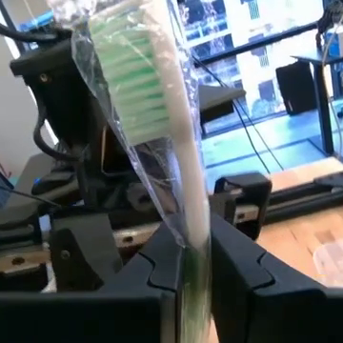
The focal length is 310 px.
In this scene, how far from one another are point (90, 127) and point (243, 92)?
30.80 inches

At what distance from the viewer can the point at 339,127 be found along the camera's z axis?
2745mm

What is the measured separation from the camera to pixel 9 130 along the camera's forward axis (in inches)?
133.51

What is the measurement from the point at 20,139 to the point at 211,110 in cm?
311.1

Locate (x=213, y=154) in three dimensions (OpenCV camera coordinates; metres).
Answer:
(0.427, -0.168, 3.123)

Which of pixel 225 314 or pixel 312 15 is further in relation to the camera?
pixel 312 15

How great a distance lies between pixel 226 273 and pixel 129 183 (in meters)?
0.13

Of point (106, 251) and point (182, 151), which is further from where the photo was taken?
point (106, 251)

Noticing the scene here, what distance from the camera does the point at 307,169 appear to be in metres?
0.65

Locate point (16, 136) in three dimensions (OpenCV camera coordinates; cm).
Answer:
(-174.3, -39.1, 342.5)

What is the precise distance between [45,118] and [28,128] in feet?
11.68

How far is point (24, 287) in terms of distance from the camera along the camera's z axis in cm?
17.2

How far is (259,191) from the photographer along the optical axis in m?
0.21

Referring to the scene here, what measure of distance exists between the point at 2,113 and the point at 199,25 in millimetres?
2325

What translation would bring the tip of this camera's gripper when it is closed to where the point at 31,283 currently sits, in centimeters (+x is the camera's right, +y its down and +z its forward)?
(-8.8, 4.5, 6.4)

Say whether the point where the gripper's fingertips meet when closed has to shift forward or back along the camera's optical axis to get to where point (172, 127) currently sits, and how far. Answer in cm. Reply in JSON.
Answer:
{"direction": "back", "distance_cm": 2.7}

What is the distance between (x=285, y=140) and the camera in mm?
2907

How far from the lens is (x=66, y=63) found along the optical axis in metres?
0.20

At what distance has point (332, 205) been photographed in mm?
529

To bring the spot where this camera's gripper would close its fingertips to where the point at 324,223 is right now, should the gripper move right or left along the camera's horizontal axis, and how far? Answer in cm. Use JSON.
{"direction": "right", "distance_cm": 24.0}

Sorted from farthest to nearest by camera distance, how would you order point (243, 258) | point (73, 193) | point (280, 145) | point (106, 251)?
point (280, 145), point (73, 193), point (106, 251), point (243, 258)

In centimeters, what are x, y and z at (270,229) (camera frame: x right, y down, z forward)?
(16.9, 9.9, 53.3)

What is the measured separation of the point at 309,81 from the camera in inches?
120.32

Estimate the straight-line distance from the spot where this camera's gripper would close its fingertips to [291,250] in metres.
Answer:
0.41

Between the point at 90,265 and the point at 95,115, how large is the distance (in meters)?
0.11

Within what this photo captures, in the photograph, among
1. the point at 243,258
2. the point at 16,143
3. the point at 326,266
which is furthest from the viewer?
the point at 16,143

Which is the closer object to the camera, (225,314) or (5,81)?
(225,314)
